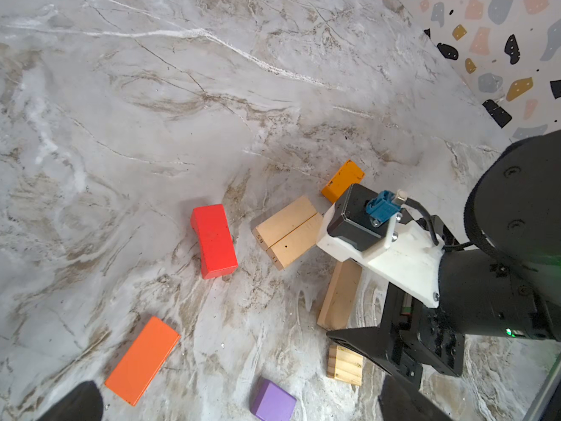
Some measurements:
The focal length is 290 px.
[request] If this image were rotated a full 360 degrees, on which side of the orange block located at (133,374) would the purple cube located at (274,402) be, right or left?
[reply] right
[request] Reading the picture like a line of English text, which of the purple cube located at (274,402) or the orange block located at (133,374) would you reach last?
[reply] the purple cube
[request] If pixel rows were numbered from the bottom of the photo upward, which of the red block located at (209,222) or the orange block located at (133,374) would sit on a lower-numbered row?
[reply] the orange block
